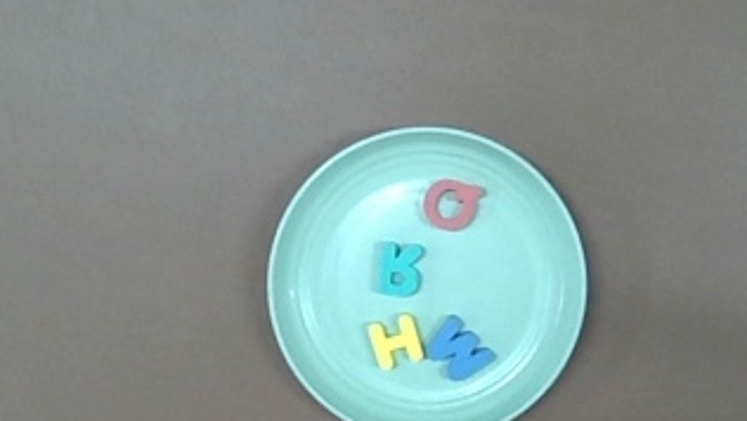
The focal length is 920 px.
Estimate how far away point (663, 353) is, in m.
0.599
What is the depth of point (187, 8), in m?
0.576
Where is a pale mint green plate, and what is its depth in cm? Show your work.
Position in the image: (511, 275)
Edges: (268, 285), (585, 285)
Size in pixels = 585 - 268 = 317 px
Physical size: about 19.9 cm
Depth = focal length * physical size / size in pixels = 920 * 19.9 / 317 = 57.8 cm
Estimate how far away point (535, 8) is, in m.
0.565
